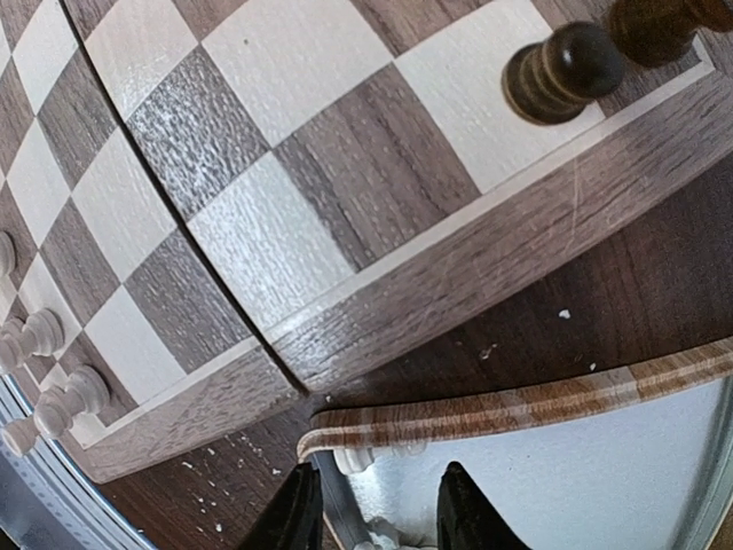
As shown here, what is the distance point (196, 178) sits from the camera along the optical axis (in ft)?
0.256

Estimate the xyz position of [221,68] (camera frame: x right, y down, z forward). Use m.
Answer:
(-0.032, -0.043, 0.070)

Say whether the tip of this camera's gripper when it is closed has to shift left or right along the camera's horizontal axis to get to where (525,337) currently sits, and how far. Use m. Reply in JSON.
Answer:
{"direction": "right", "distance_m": 0.042}

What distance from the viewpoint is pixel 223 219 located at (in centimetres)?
8.0

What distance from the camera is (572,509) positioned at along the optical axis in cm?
12.2

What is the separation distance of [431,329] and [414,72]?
0.051m

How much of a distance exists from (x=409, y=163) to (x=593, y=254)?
6.0cm

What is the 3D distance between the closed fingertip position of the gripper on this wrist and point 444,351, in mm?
41

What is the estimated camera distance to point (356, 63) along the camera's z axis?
6.6cm

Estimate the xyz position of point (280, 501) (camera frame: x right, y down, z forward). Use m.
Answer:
(-0.020, 0.049, 0.072)

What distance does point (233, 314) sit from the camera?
86 millimetres

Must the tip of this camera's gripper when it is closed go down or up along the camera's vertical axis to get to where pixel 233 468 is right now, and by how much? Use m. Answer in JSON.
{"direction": "down", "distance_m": 0.027}

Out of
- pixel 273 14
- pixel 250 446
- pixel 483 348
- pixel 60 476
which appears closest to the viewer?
pixel 273 14

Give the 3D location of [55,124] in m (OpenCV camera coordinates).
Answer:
(-0.090, -0.042, 0.080)

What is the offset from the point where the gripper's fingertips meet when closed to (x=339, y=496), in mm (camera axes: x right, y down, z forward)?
(-14, 27, 33)

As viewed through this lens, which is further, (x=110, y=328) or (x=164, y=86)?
(x=110, y=328)

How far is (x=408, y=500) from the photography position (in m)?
0.130

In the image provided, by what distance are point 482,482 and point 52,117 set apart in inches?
7.22

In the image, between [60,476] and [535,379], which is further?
[60,476]

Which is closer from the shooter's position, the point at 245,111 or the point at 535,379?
the point at 245,111

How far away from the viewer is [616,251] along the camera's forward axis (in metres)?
0.093

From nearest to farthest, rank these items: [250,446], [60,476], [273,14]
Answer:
[273,14]
[250,446]
[60,476]

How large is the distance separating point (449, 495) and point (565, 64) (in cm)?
8.7

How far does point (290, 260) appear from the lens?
0.263ft

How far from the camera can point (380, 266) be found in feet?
0.254

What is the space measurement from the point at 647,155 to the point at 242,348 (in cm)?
10.0

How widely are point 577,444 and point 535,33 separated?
0.402 feet
